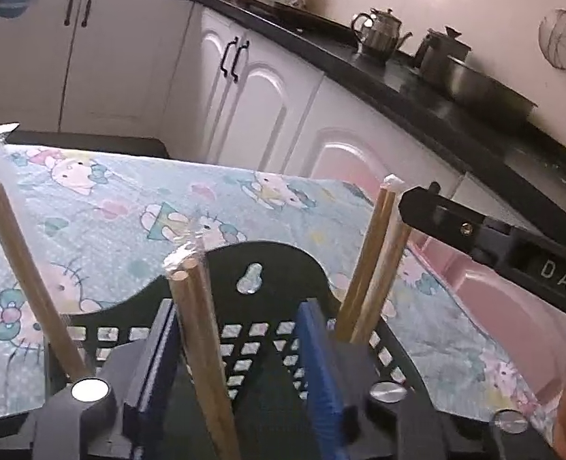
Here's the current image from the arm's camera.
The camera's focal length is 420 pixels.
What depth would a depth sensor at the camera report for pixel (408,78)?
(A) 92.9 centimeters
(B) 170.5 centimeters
A
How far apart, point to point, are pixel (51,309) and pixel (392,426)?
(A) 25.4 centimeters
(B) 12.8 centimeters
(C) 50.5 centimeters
B
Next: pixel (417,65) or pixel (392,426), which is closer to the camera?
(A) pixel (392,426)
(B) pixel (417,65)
A
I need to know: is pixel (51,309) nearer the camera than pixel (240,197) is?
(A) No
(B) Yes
B
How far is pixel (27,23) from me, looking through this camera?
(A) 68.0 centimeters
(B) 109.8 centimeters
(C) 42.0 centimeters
B
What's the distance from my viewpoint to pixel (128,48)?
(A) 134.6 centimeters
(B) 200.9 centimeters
A
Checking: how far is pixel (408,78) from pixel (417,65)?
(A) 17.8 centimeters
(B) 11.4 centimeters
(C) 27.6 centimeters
A
